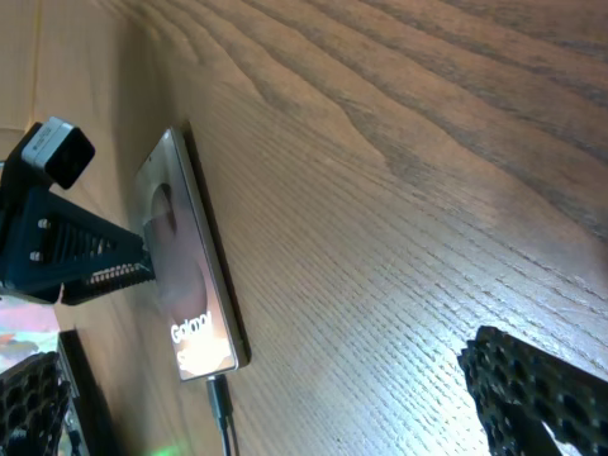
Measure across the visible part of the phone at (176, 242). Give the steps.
True span: about 15.9 cm
Opposite edges: (151, 153), (215, 373)
Apparent span = sqrt((215 - 151)^2 + (373 - 153)^2) = 229 px
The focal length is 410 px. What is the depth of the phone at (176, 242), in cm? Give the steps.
Depth = focal length * true span / apparent span = 410 * 15.9 / 229 = 28.5 cm
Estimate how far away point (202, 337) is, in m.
0.255
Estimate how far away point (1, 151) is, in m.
0.738
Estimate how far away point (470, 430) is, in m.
0.082
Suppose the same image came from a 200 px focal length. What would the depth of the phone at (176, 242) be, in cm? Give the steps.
Depth = focal length * true span / apparent span = 200 * 15.9 / 229 = 13.9 cm
